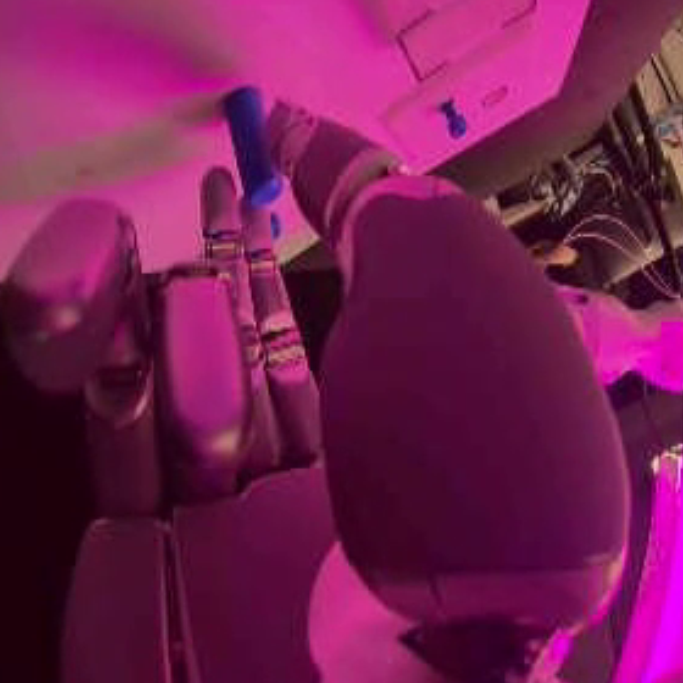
distance camera the peg located at column 252, row 142
[metres] Digits only.
0.110

depth from camera for the surface at column 193, row 23
[metres] Digits only.
0.082

ok so the board located at column 81, row 8 and the surface at column 164, row 42, which one is further away from the camera in this shot
surface at column 164, row 42

